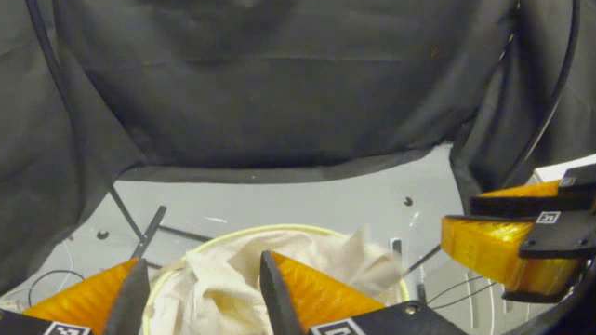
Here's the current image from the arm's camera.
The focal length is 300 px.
I'd like the distance from the camera to the point at (367, 151).
=> Its depth is about 1.279 m.
I'd like the distance from the camera to the point at (157, 215).
=> Its depth is about 1.047 m.
I'd like the distance from the camera to the point at (251, 96).
=> Its depth is about 0.981 m.
I'd like the distance from the camera to the point at (3, 114).
=> Its depth is about 0.524 m.
